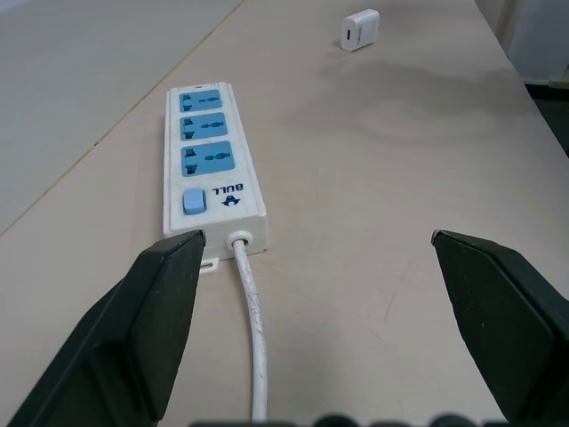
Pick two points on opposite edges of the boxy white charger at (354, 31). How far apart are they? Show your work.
Actual span ~ 4.6 cm
Edge pixels: (340, 37), (378, 23)
Span in the image = sqrt((378 - 340)**2 + (37 - 23)**2) = 40 px
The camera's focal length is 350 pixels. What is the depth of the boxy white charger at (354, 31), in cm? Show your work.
Depth = focal length * actual span / span in the image = 350 * 4.6 / 40 = 40.2 cm
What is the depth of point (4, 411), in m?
0.166
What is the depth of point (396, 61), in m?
0.390
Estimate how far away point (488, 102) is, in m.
0.325
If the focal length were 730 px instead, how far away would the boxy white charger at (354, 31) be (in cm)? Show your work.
Depth = focal length * actual span / span in the image = 730 * 4.6 / 40 = 83.9 cm
